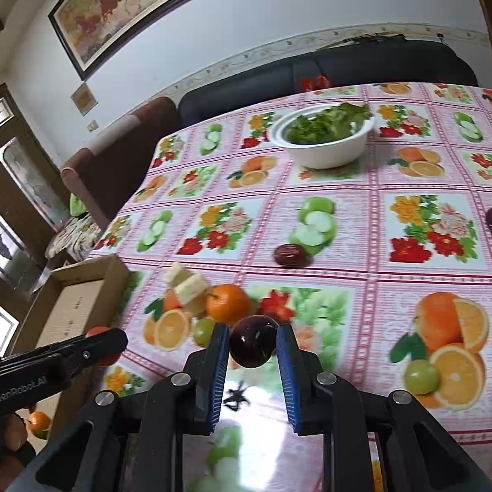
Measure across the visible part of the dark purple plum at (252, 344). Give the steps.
Actual size ≈ 2.7 cm
Opposite edges: (250, 368), (255, 315)
Size in pixels = √((255 - 250)² + (368 - 315)²) = 53 px
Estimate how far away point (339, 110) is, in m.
0.268
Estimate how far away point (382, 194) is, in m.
0.247
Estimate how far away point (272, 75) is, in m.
1.137
